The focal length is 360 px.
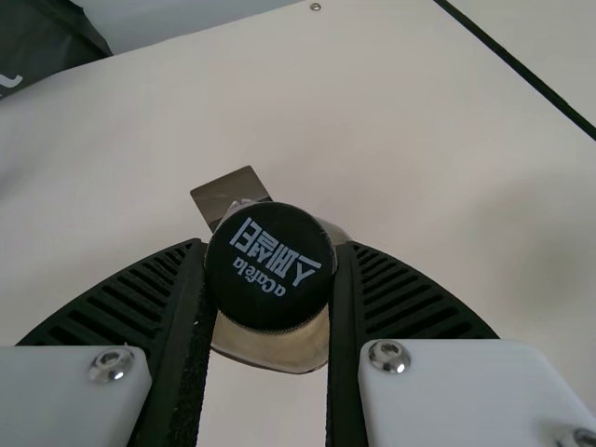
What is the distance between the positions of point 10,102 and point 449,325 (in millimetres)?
445

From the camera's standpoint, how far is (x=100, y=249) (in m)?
0.299

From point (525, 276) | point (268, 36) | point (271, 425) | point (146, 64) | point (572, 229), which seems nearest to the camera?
point (271, 425)

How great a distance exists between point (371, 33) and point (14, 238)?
1.443 feet

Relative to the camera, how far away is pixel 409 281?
0.331 ft

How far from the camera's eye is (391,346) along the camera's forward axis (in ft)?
0.231

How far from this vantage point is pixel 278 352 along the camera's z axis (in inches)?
5.07

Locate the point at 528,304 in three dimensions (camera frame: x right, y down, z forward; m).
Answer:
(0.198, 0.074, 0.309)

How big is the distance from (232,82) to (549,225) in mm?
355

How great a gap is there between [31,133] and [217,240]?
34.2 centimetres

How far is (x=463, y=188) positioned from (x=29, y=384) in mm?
367

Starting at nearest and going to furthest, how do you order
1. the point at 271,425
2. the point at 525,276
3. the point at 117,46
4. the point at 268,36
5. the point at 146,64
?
the point at 271,425 < the point at 525,276 < the point at 146,64 < the point at 268,36 < the point at 117,46

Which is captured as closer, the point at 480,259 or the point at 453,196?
the point at 480,259

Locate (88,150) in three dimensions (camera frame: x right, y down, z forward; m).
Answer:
(-0.198, -0.064, 0.341)

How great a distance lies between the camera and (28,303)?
0.900ft

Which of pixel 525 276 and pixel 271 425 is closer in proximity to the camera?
pixel 271 425

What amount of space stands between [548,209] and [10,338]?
477 millimetres

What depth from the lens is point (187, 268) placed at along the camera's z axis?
106 millimetres

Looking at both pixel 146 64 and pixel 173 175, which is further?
pixel 146 64

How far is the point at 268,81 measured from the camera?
1.319 ft

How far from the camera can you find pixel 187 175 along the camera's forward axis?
0.338 m

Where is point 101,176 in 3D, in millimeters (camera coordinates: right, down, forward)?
(-180, -38, 330)

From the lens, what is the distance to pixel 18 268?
0.937 feet
